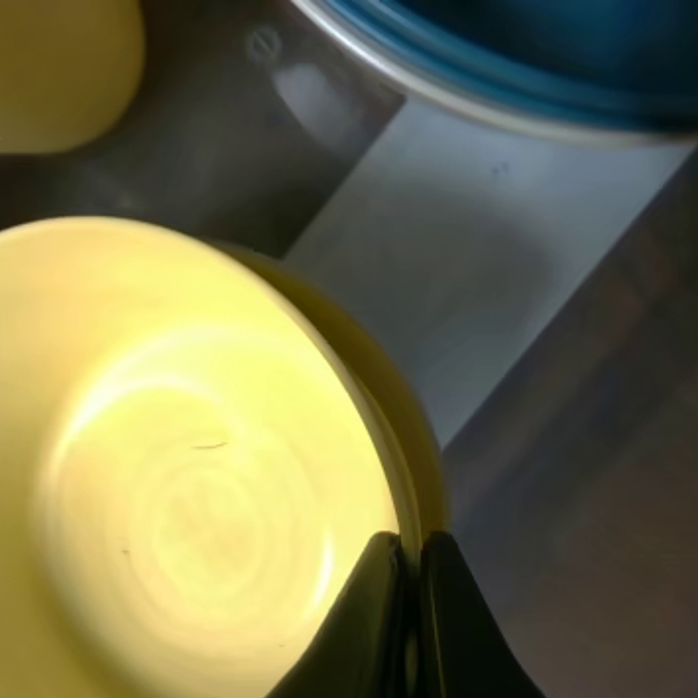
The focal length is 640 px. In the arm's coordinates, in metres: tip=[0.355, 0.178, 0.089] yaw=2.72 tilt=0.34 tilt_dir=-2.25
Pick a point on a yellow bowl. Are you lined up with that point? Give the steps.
Yellow bowl: pixel (111, 468)
Going straight down, the gripper lands at: (376, 433)
Gap right in the image: about -0.064 m
Gap up in the image: about 0.001 m
Image right, in the arm's axes = (cos(yaw), sin(yaw)) = (cos(2.72), sin(2.72)) = (-0.912, 0.409)
Image up, in the arm's axes = (-sin(yaw), cos(yaw)) = (-0.409, -0.912)
Move = gap right * image right + gap up * image up = -0.064 * (-0.912, 0.409) + 0.001 * (-0.409, -0.912) = (0.058, -0.027) m
Goal = tip + move = (0.355, 0.178) + (0.058, -0.027) = (0.413, 0.151) m
Length of the move = sqrt(0.058^2 + (-0.027)^2) = 0.064 m
Lined up (within 0.02 m)? 0.064 >= 0.02, so no
